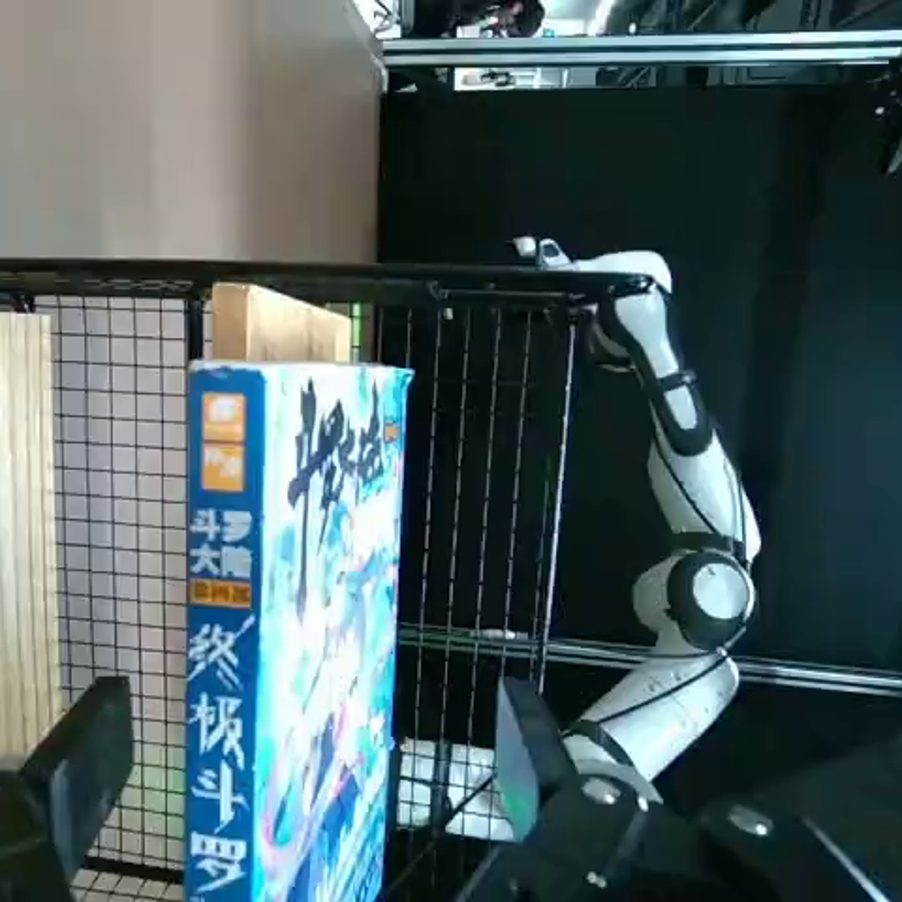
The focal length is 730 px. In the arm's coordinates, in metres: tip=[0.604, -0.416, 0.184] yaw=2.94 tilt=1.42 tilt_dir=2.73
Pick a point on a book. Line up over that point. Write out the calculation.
Book: pixel (294, 442)
Spot straight below the gripper: (291, 694)
Error right in the picture ≈ 0.008 m
Error up in the picture ≈ 0.055 m
Picture right, in the arm's axes = (cos(yaw), sin(yaw)) = (cos(2.94), sin(2.94)) = (-0.980, 0.200)
Picture up, in the arm's axes = (-sin(yaw), cos(yaw)) = (-0.200, -0.980)
Move = error right × picture right + error up × picture up = 0.008 × (-0.980, 0.200) + 0.055 × (-0.200, -0.980) = (-0.019, -0.052) m
New position = tip + move = (0.604, -0.416) + (-0.019, -0.052) = (0.585, -0.468) m
Distance to move = √((-0.019)² + (-0.052)²) = 0.055 m
Lined up before moving (within 0.02 m)? 0.055 ≥ 0.02, so no
